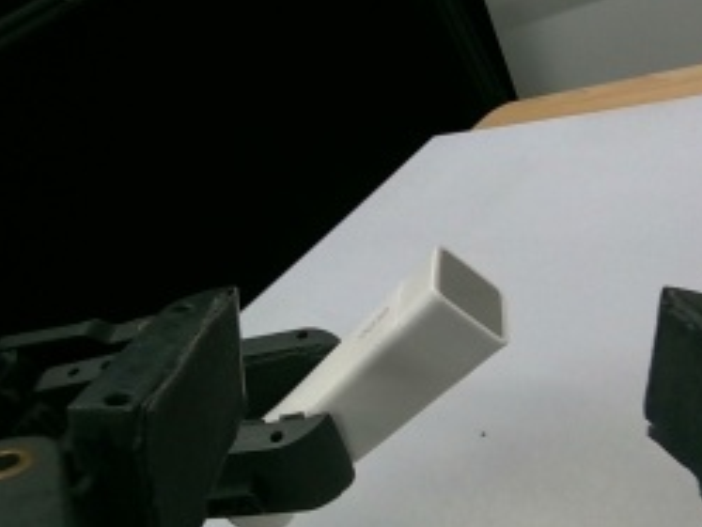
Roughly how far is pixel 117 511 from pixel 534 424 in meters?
0.220

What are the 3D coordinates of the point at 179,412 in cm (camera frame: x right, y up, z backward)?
(-2.1, -1.8, -7.6)

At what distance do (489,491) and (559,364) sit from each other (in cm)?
7.1

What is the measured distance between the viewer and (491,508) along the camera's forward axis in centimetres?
23.5

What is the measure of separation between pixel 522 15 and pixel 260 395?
1758 millimetres

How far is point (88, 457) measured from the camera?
6.8 centimetres

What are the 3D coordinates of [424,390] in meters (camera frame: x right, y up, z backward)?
(0.015, -0.026, -0.122)

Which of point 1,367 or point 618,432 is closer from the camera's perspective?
point 1,367

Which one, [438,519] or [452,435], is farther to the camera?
[452,435]

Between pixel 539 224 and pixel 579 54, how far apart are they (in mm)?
1440

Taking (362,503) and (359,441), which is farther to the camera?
(362,503)

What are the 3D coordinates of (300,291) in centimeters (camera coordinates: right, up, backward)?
(-4.2, -2.4, -52.4)

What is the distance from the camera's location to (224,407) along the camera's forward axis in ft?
0.302

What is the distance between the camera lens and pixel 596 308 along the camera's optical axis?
0.970 feet

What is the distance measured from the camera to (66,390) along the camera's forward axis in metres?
0.172

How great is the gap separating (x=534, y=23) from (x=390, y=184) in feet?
4.234

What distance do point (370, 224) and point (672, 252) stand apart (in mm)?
301

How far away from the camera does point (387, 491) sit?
0.275 metres

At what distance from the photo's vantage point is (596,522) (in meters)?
0.205

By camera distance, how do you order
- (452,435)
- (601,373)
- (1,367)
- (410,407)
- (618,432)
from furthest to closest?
(452,435) > (601,373) > (618,432) > (1,367) > (410,407)

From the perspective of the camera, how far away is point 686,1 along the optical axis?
1352 millimetres

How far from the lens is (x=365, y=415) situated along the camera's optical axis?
132 mm

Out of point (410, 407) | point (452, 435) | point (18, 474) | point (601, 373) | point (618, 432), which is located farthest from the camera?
point (452, 435)
